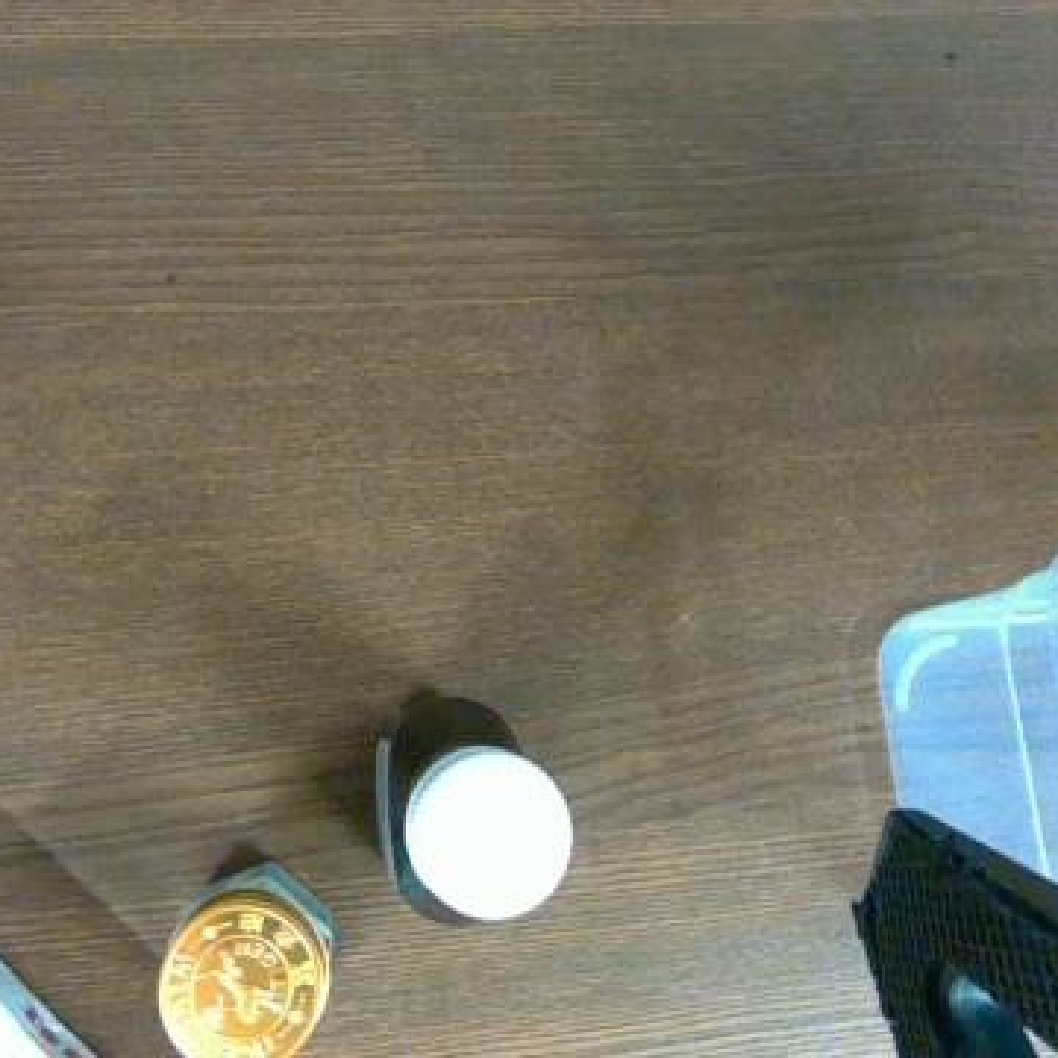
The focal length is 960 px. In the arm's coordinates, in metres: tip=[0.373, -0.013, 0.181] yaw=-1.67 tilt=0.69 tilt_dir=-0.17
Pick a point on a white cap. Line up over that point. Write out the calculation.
White cap: at (486, 809)
Going straight down, the gripper lands at: (368, 796)
Gap right in the picture ≈ 0.020 m
Gap up in the picture ≈ 0.002 m
Picture right, in the arm's axes = (cos(yaw), sin(yaw)) = (cos(-1.67), sin(-1.67)) = (-0.099, -0.995)
Picture up, in the arm's axes = (-sin(yaw), cos(yaw)) = (0.995, -0.099)
Move = gap right × picture right + gap up × picture up = 0.020 × (-0.099, -0.995) + 0.002 × (0.995, -0.099) = (0.000, -0.020) m
New position = tip + move = (0.373, -0.013) + (0.000, -0.020) = (0.373, -0.033) m
Length of the move = √(0.000² + (-0.020)²) = 0.02000 m
Lined up already (within 0.02 m)? 0.02000 ≥ 0.02, so no
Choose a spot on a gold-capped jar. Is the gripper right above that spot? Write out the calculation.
Gold-capped jar: at (245, 974)
Going straight down, the gripper lands at: (368, 796)
Gap right in the picture ≈ -0.028 m
Gap up in the picture ≈ -0.038 m
Picture right, in the arm's axes = (cos(yaw), sin(yaw)) = (cos(-1.67), sin(-1.67)) = (-0.099, -0.995)
Picture up, in the arm's axes = (-sin(yaw), cos(yaw)) = (0.995, -0.099)
Move = gap right × picture right + gap up × picture up = -0.028 × (-0.099, -0.995) + (-0.038) × (0.995, -0.099) = (-0.035, 0.032) m
New position = tip + move = (0.373, -0.013) + (-0.035, 0.032) = (0.338, 0.019) m
Length of the move = √((-0.035)² + 0.032²) = 0.047 m
Lined up (within 0.02 m)? 0.047 ≥ 0.02, so no
